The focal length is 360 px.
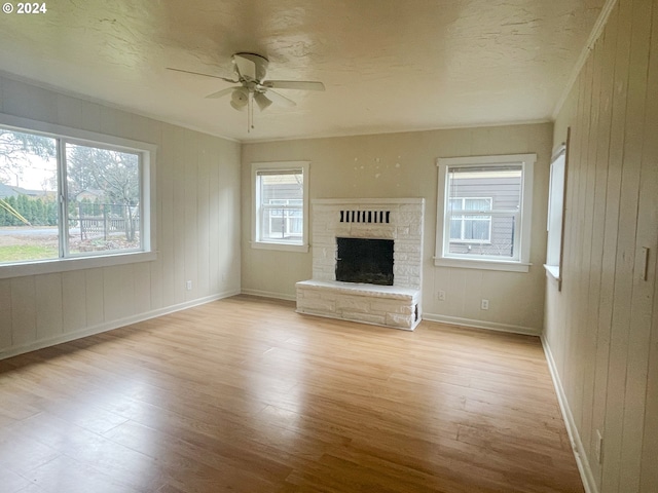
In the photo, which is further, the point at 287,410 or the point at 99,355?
the point at 99,355

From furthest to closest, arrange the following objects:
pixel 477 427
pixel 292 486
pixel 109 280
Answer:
1. pixel 109 280
2. pixel 477 427
3. pixel 292 486

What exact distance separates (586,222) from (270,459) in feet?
7.56

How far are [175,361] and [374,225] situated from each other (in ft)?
9.48

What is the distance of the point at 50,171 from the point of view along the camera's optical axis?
3.55 metres

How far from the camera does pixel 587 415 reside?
6.41ft

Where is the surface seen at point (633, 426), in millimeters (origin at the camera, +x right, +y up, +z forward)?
(1116, -661, 1332)

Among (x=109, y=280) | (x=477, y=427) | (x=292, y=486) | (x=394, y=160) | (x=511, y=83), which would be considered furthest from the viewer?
(x=394, y=160)

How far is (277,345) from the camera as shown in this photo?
3764 mm

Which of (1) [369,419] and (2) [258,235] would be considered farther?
(2) [258,235]

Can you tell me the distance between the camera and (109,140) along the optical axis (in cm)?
398

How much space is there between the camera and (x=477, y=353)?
11.9ft

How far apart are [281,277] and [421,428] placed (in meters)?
3.78

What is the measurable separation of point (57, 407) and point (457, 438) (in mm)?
2666

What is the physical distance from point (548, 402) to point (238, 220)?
15.8 ft

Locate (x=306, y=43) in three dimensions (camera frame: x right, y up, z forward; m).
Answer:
(-0.15, 1.37, 2.45)

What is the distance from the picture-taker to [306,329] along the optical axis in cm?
432

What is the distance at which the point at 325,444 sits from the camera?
2162 millimetres

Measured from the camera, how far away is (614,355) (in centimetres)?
158

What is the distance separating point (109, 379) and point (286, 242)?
10.6ft

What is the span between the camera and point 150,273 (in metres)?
4.56

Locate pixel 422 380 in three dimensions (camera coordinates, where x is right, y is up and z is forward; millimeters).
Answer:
(770, -1111, 3012)

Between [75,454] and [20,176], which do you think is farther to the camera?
[20,176]
